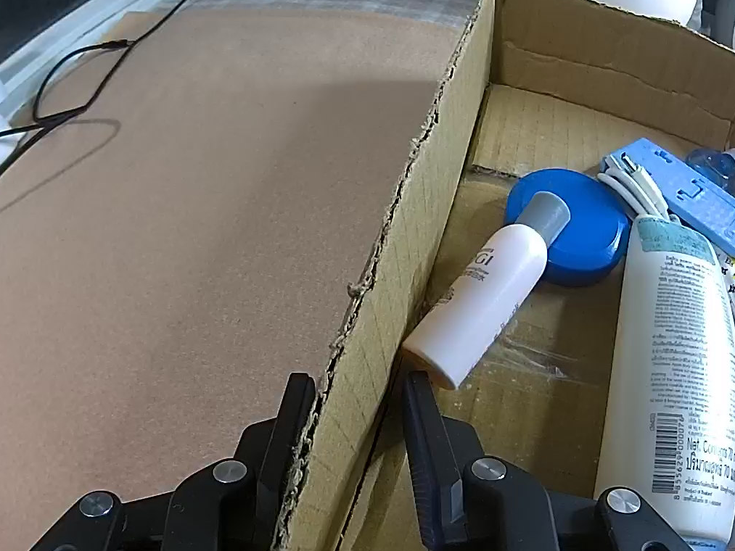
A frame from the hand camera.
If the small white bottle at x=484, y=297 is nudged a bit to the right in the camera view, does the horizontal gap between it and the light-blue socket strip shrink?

yes

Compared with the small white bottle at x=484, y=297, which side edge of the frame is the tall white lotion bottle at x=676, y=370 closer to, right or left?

right

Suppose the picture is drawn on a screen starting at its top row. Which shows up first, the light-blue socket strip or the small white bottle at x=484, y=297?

the light-blue socket strip

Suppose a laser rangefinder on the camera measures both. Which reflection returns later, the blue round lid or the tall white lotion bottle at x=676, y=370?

the blue round lid

